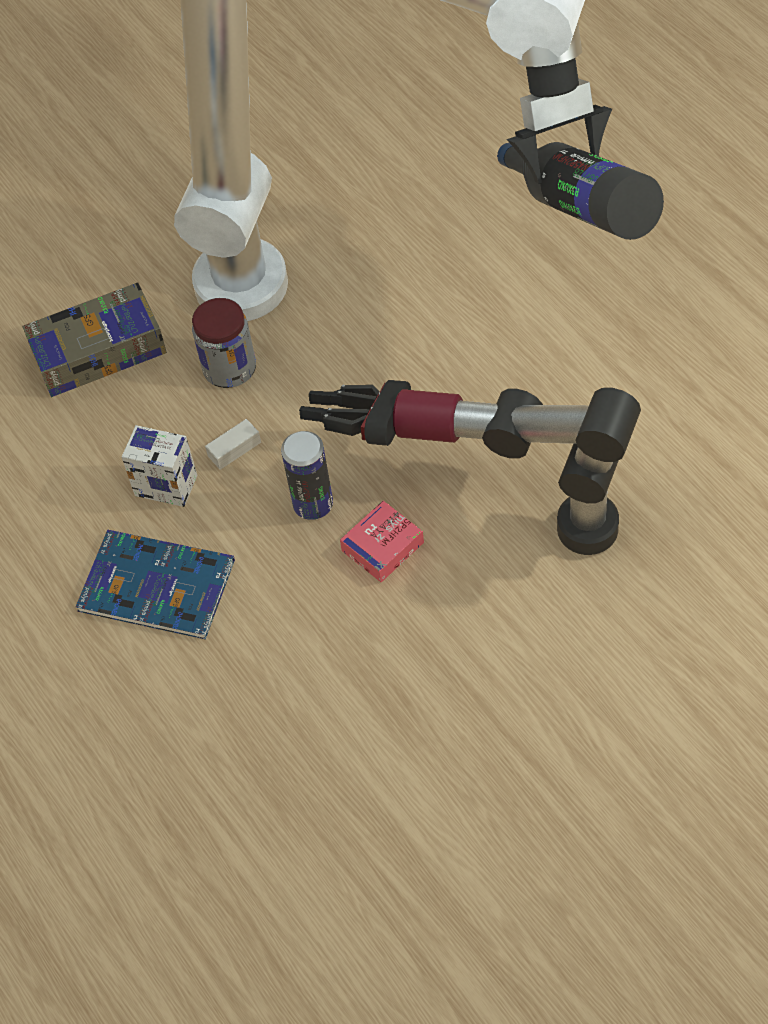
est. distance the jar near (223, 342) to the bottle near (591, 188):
0.57 m
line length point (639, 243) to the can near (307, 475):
0.64 m
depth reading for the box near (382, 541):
2.35 m
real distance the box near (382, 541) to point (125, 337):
0.47 m
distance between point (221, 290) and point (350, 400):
0.33 m
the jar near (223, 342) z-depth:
2.45 m
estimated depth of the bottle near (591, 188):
2.13 m
